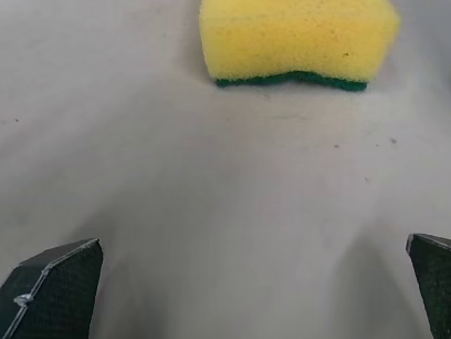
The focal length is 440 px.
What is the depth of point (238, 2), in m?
0.142
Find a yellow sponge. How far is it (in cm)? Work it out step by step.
Location: (291, 10)
Opposite edges: (200, 13), (397, 13)
Span in pixels = 397 - 200 = 197 px
Physical span ≈ 6.4 cm
Depth = focal length * physical span / span in pixels = 440 * 6.4 / 197 = 14.3 cm
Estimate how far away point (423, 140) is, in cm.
14.6
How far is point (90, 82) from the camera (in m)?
0.160
